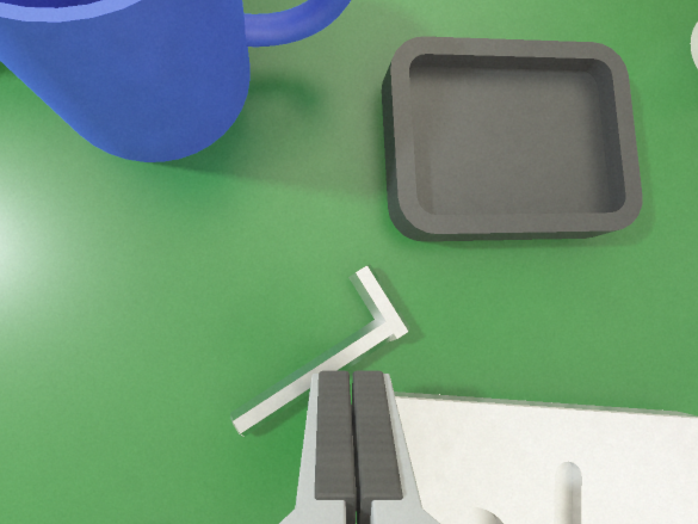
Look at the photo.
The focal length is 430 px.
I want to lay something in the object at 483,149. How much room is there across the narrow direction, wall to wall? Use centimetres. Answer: approximately 6.2 centimeters
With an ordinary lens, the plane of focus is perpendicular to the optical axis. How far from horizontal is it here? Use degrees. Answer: approximately 12°
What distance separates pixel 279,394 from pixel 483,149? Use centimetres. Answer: approximately 12.1 centimeters
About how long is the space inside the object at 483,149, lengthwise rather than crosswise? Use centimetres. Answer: approximately 8.2 centimeters
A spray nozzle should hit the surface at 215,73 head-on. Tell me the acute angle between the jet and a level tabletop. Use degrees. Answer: approximately 0°
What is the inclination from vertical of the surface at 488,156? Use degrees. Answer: approximately 90°
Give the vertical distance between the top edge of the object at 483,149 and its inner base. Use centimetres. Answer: approximately 0.8 centimeters
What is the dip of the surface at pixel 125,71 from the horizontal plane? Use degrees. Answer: approximately 90°
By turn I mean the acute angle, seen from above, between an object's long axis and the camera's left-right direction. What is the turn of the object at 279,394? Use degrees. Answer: approximately 32°
